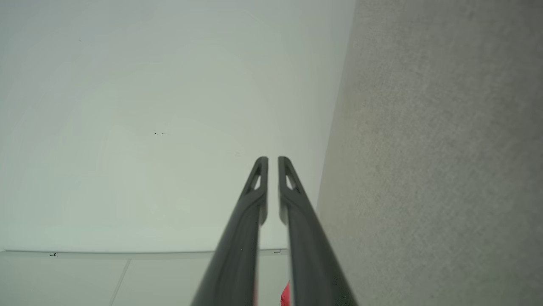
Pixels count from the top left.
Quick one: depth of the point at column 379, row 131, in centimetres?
Close to 21.3 cm.
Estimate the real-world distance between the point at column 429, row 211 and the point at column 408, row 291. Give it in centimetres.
~8.1 cm
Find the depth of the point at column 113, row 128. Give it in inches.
Depth: 25.2 in.
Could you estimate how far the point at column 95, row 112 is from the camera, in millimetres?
Maybe 611 mm.
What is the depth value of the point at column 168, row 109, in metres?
0.618 m, roughly.
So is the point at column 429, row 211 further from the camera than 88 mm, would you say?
yes
